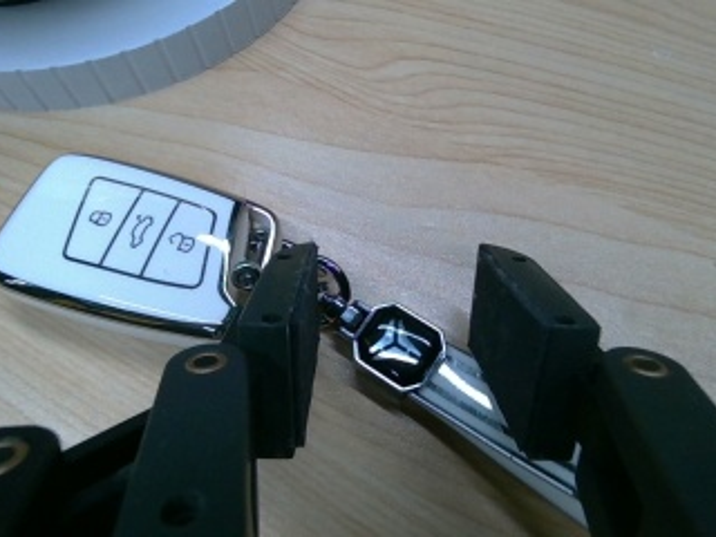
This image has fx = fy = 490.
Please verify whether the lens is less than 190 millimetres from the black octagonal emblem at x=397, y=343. Yes.
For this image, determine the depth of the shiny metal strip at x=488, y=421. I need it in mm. About 91 millimetres.
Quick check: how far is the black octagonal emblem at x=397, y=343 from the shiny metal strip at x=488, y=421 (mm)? About 24 millimetres.
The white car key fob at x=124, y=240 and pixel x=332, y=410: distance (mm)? About 60 millimetres.
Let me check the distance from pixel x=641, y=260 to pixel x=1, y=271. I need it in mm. About 151 millimetres.
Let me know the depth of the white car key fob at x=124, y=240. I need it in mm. About 109 millimetres.
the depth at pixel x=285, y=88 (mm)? About 150 millimetres.
